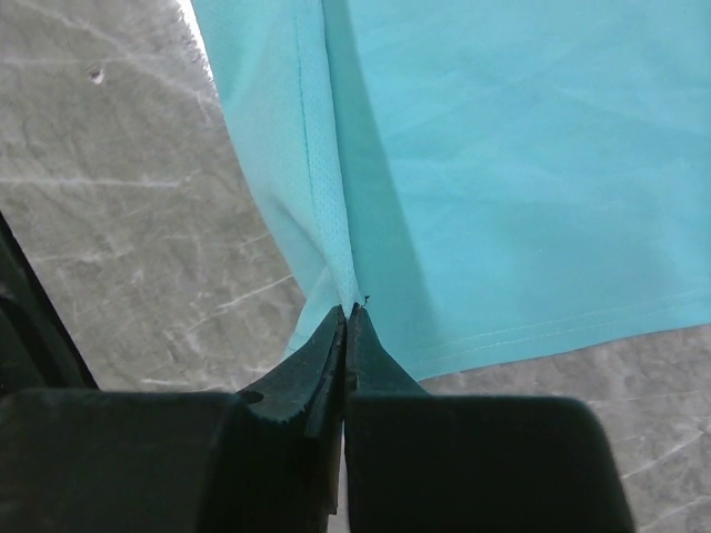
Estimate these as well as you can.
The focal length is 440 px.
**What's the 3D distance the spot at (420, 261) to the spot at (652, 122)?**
approx. 4.5in

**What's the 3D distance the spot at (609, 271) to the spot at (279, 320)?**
approx. 6.1in

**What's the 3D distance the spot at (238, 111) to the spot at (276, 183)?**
approx. 1.5in

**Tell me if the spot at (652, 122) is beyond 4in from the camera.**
yep

